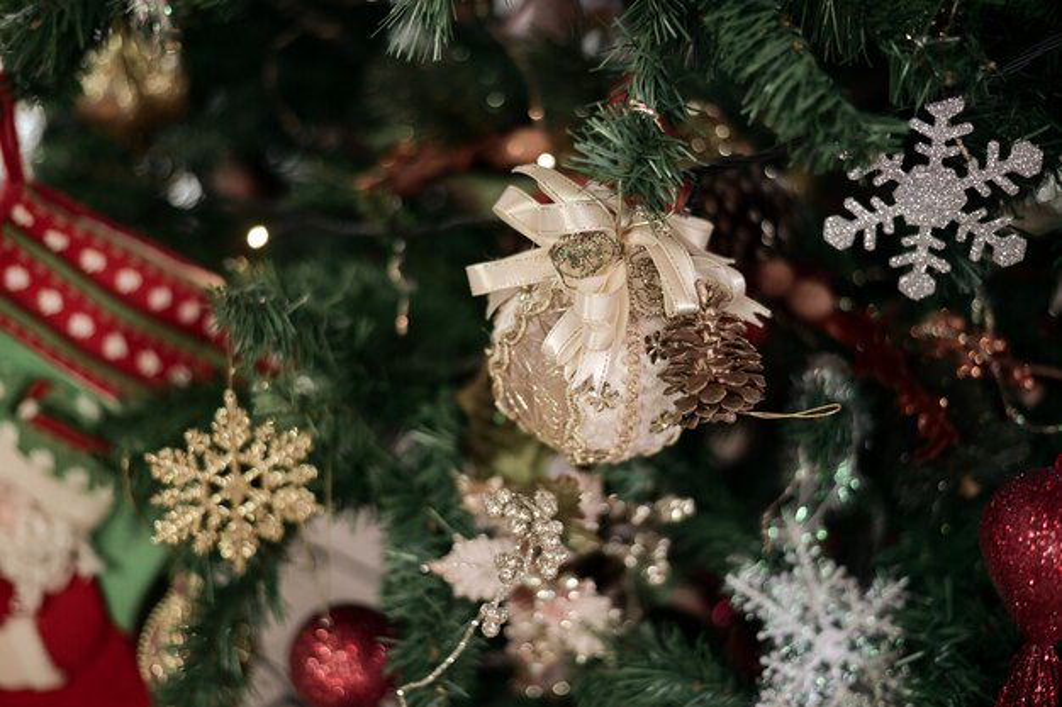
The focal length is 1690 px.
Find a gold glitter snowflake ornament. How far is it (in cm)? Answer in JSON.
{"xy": [233, 485], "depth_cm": 74.0}
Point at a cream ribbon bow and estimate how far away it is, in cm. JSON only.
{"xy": [599, 267], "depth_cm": 65.4}
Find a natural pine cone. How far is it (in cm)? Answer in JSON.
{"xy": [708, 363], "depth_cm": 64.4}
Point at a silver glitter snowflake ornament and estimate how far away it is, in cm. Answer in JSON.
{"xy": [937, 200], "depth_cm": 64.5}
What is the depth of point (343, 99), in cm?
113.6
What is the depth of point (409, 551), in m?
0.751
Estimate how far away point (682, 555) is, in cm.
83.9
